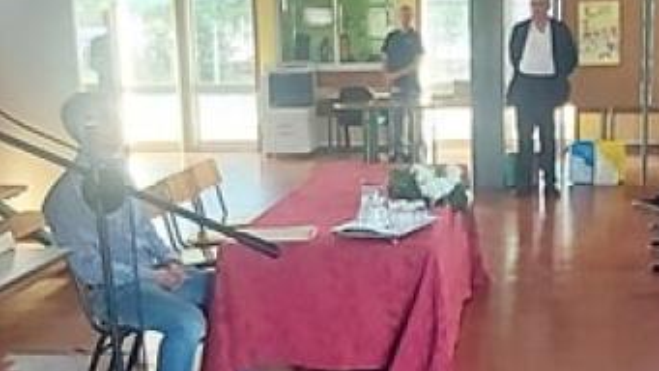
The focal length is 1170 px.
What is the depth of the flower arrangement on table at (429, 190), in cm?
449.6
